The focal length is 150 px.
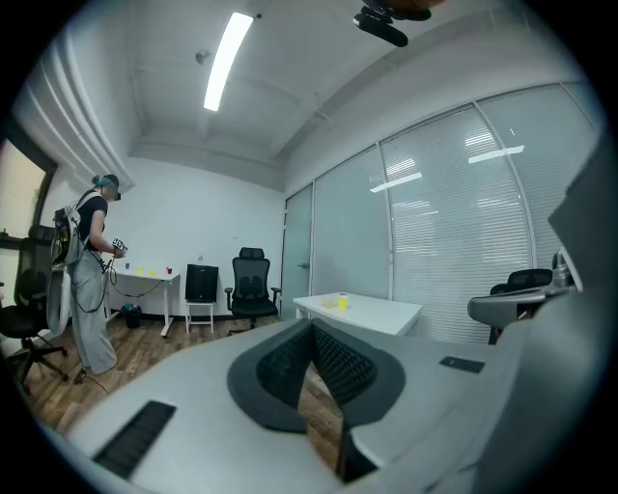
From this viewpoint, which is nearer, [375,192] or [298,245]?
[375,192]

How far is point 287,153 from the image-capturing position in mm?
3032

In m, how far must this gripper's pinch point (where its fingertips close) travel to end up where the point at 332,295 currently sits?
1.25

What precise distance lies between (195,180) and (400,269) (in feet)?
9.99

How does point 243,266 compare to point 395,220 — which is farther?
point 243,266

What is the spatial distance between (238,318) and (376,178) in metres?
2.82

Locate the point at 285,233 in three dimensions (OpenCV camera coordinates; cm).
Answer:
(-43.0, -21.4, 275.2)

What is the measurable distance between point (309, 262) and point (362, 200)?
108.5 centimetres

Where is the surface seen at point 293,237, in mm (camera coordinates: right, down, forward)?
(-254, -109, 2484)

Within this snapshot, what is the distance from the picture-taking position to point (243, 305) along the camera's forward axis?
60.34 inches

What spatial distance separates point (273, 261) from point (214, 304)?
123.3 centimetres

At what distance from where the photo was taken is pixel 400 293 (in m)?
1.04

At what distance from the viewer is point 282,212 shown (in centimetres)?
284.3

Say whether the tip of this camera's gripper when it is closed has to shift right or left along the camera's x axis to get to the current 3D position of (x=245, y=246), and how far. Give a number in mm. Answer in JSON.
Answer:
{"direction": "left", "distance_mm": 1066}

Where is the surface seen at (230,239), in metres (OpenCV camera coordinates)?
(-1.274, -0.072, 2.228)

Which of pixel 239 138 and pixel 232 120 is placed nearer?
pixel 232 120

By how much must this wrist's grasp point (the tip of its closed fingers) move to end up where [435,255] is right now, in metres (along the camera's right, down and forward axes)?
(0.930, 0.028, 0.752)

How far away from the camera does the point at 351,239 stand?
4.999 feet

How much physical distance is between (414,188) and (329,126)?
6.054ft

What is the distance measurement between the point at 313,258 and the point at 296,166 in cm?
188.6

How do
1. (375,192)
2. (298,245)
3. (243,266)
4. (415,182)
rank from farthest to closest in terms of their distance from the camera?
(298,245) > (243,266) > (375,192) > (415,182)

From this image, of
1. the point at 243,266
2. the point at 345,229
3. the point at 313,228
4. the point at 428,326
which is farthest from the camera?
the point at 313,228

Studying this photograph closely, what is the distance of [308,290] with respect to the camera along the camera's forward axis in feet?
6.42

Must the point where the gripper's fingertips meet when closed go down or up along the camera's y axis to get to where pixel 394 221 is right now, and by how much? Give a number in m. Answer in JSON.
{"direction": "up", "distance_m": 0.253}

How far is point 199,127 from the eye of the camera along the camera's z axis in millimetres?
1755

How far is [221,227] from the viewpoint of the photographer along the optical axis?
216.4cm

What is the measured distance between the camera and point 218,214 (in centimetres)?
215.3
